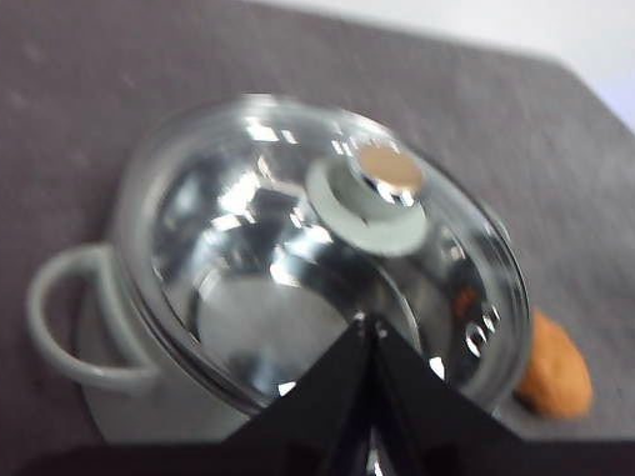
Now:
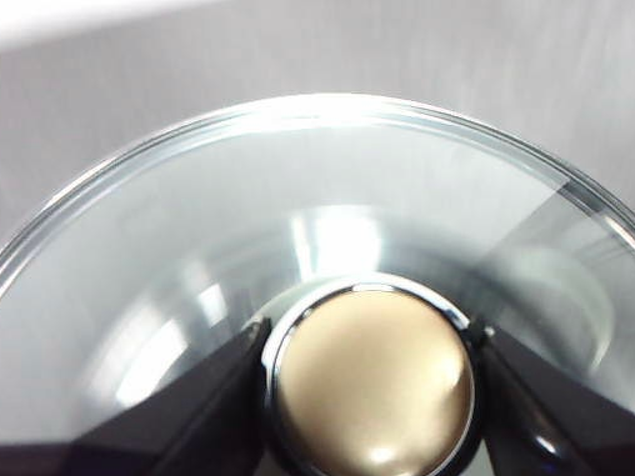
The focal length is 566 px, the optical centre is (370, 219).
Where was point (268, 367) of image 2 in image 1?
moved
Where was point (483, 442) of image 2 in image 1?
on the gripper
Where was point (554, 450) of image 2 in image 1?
on the gripper
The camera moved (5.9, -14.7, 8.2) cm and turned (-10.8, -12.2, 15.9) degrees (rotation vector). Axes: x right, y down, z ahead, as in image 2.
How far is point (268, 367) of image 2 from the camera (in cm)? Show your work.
Match in image 1: it moved, so can't triangulate
Depth ≈ 11.0 cm
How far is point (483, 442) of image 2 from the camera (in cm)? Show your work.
Match in image 1: it moves with the camera, so can't triangulate
Depth ≈ 11.3 cm
